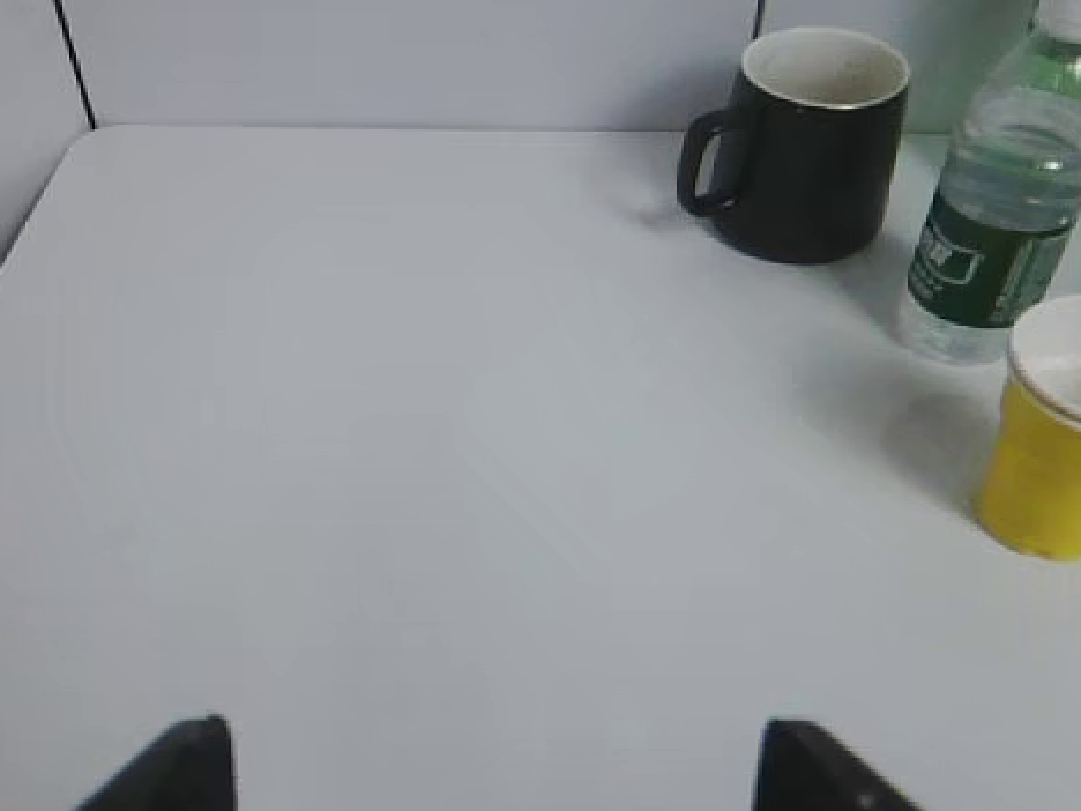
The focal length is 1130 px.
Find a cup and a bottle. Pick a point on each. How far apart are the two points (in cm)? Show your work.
Cup: pixel (804, 130), depth ≈ 53.7 cm
Bottle: pixel (1035, 132), depth ≈ 45.5 cm
Offset across the image ≈ 7.2 cm
Depth offset = 53.7 - 45.5 = 8.2 cm
Distance = √(offset across the image² + depth offset²) = √(7.2² + 8.2²) = 10.9 cm
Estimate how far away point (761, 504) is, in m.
0.472
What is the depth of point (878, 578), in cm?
44.3
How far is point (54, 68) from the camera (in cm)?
65.0
